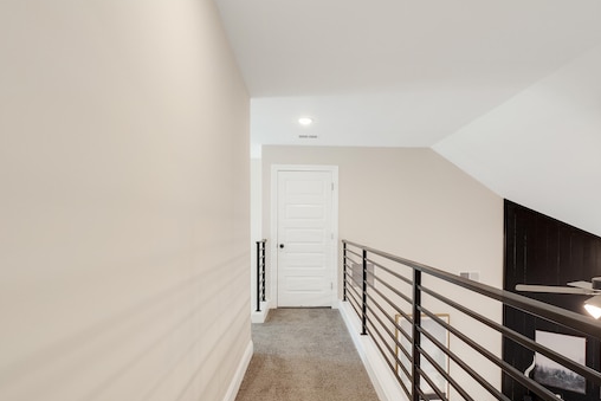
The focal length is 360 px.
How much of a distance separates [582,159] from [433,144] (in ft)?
6.32

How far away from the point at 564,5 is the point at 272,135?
324cm

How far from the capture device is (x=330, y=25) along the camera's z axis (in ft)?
6.72

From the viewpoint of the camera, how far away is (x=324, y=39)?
2.21 m

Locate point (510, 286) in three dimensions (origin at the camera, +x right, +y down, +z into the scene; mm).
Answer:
(3053, 1254, 5008)

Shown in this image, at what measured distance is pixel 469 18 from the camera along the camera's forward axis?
6.22 feet

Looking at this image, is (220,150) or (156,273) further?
(220,150)

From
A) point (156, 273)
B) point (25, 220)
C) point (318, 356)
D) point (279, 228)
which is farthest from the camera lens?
point (279, 228)

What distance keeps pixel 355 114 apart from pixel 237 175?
5.22 ft

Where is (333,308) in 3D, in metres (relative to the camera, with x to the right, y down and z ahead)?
(0.45, 1.47, 4.85)

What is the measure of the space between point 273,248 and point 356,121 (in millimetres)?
2134

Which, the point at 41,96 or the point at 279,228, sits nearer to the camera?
the point at 41,96

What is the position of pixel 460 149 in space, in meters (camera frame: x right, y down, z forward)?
(2.09, -0.66, 4.54)

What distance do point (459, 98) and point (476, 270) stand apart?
2.99 meters

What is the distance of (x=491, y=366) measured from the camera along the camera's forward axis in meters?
5.01

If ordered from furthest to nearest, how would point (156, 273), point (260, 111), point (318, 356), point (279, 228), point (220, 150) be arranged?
1. point (279, 228)
2. point (260, 111)
3. point (318, 356)
4. point (220, 150)
5. point (156, 273)

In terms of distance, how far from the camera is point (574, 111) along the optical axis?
108 inches

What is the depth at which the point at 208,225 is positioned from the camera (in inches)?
70.6

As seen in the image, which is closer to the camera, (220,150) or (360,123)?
(220,150)

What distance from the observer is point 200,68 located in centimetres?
164

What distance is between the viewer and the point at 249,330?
305 centimetres

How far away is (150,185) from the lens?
111cm

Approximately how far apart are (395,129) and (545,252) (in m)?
3.02
